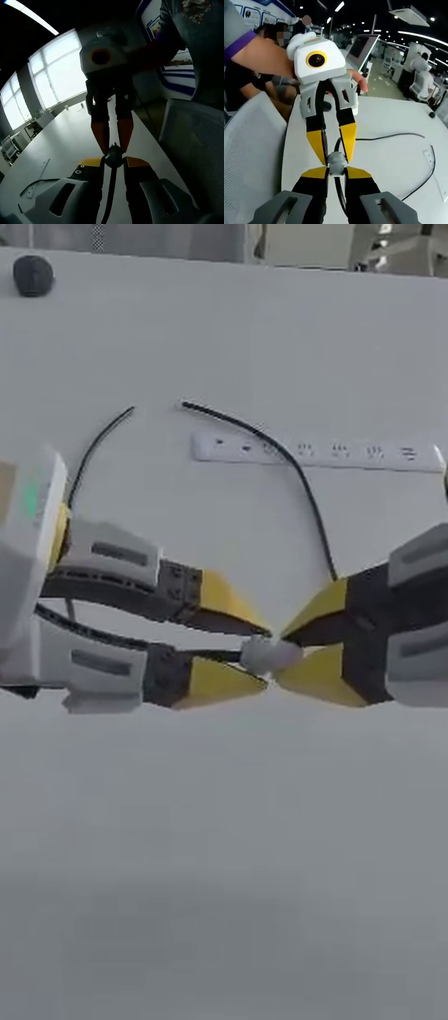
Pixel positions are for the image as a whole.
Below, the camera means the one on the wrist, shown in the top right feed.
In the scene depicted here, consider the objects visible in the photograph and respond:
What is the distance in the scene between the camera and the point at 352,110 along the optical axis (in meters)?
0.143

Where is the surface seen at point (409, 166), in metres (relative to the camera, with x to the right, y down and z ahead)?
(0.282, 0.202, 0.299)

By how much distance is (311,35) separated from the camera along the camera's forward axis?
5.37 inches

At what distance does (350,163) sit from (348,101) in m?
0.229

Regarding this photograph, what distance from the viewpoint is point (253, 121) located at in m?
0.231

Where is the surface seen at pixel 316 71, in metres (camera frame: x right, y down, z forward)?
(-0.028, -0.059, 0.143)

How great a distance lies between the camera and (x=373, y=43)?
0.445 meters

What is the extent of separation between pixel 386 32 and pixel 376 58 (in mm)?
1531

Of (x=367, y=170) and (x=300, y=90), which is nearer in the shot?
(x=300, y=90)

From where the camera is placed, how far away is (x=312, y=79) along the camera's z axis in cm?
15.8

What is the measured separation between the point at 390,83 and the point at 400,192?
3930 millimetres

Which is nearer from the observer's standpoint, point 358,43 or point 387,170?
point 387,170

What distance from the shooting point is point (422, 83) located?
188.6cm

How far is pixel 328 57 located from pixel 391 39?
554.9 centimetres

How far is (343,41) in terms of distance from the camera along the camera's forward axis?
3891mm

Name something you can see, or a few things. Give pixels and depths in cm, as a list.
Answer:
- gland (336, 164): 10.6 cm

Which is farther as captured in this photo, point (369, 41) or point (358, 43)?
point (358, 43)

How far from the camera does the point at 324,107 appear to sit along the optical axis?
46.5 centimetres
